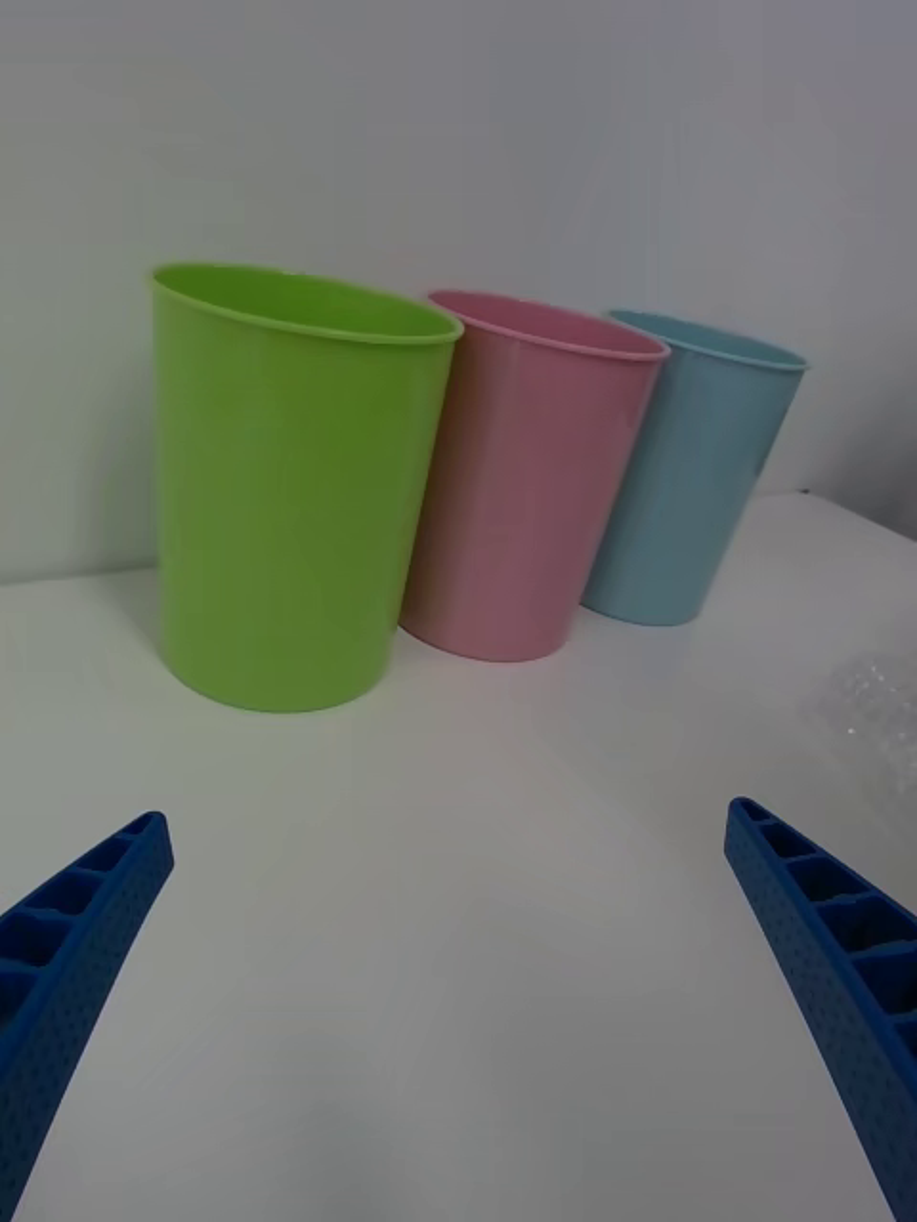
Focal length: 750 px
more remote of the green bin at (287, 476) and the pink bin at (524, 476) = pink bin
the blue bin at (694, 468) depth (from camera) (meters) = 0.557
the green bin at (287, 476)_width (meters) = 0.136
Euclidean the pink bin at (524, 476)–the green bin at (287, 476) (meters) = 0.155
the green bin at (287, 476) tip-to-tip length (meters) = 0.251
